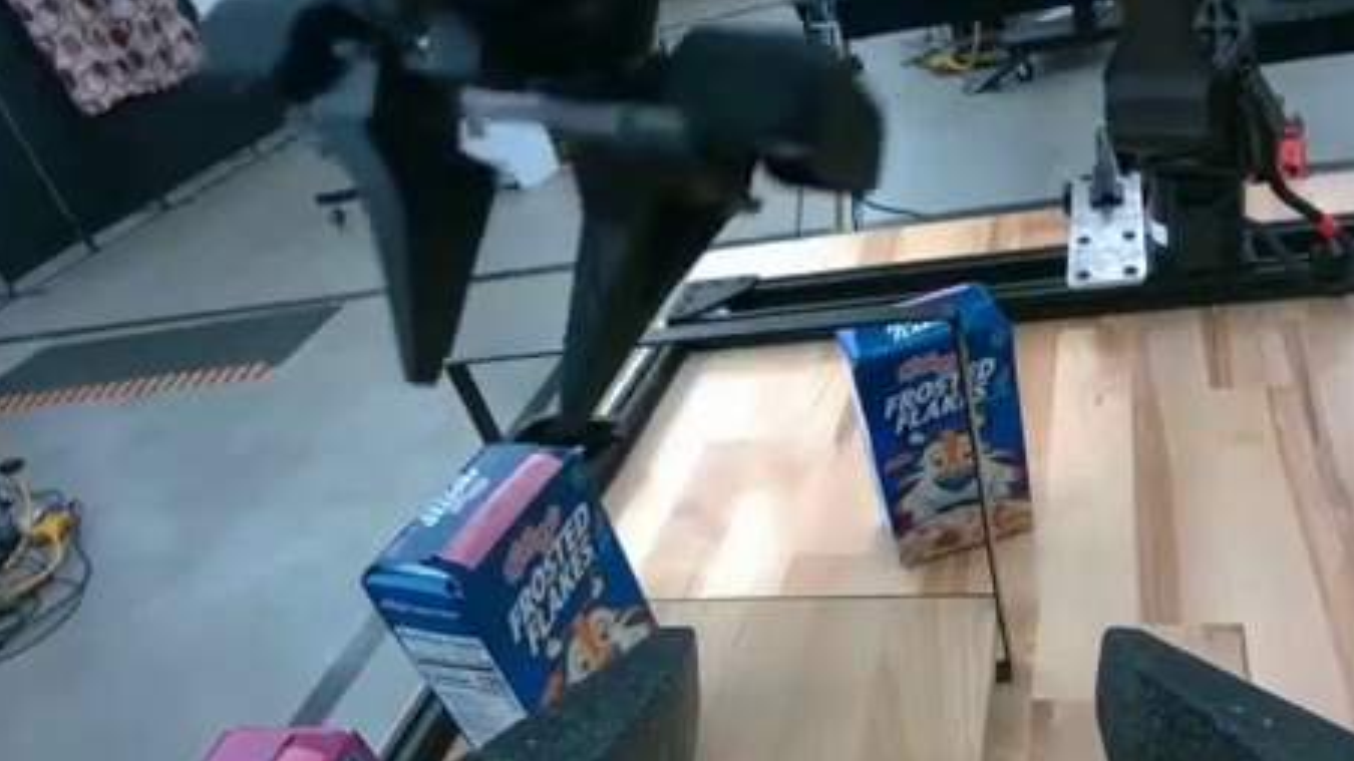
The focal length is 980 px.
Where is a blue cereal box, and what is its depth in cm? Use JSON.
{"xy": [506, 594], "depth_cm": 31.1}
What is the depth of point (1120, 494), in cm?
50.3
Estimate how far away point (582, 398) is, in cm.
27.1
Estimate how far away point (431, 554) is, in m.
0.298
